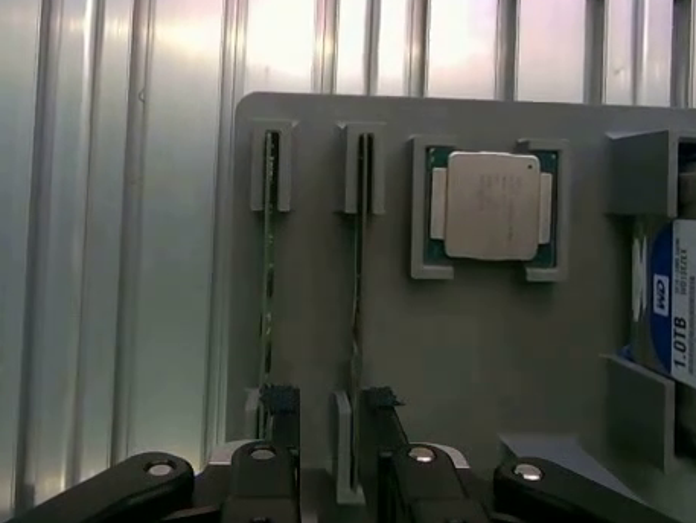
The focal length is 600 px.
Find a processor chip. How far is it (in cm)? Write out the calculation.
Pixel: (492, 220)
Edges: (490, 260), (494, 153)
Size in the image = √((494 − 490)² + (260 − 153)²) = 107 px
Real size ≈ 4.3 cm
Distance from the camera = focal length × real size ÷ size in the image = 600 × 4.3 ÷ 107 = 24.1 cm
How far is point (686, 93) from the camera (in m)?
0.268
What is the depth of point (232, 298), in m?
0.252
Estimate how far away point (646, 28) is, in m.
0.267
